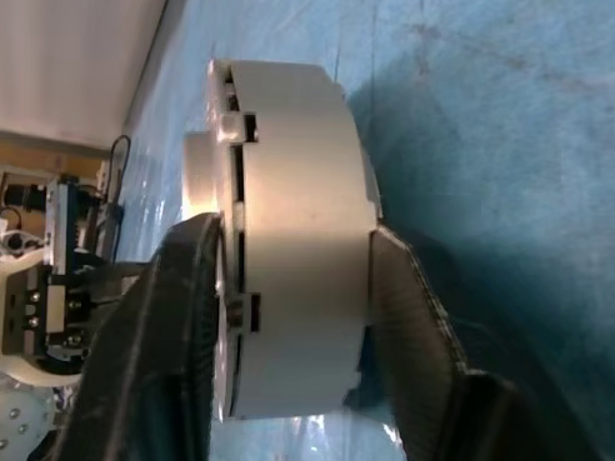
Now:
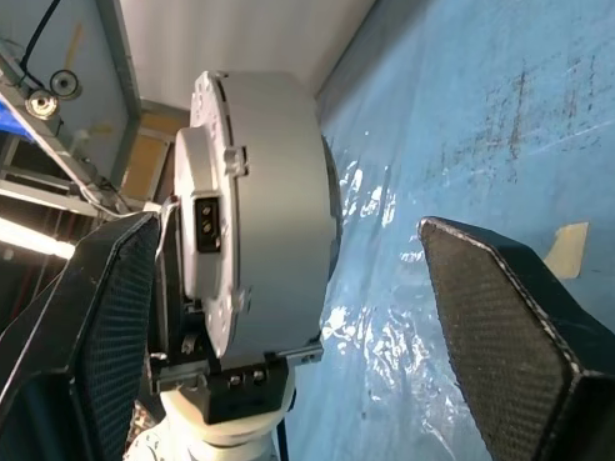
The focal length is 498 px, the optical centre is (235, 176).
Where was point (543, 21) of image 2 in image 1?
[221, 2]
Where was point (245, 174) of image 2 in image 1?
moved
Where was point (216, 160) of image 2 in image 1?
moved
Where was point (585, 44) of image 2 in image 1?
[232, 11]
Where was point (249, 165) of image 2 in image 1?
moved
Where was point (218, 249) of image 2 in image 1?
moved
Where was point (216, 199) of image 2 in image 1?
moved
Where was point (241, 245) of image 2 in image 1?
moved
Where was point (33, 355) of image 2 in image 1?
on the gripper
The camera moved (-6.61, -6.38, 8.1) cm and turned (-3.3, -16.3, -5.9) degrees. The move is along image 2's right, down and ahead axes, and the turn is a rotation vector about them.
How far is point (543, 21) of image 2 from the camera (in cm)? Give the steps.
In image 1: (221, 2)
Lens distortion: small
Corrected for the turn = (221, 2) rotated by (3.3, 16.3, 5.9) degrees = (388, -32)
Shift in x = 388 - 543 = -155 px
Pixels from centre = 388 - 235 = 153 px
Depth = (focal length · move right - pixels from centre · move ahead) / shift = (498 · (-6.61) - 153 · 8.1) / (-155) = (-3291.78 - 1239.3) / (-155) = -4531.08 / (-155) = 29.2 cm
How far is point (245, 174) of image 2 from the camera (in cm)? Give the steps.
In image 1: it moved, so can't triangulate
Depth by eye ≈ 11.1 cm
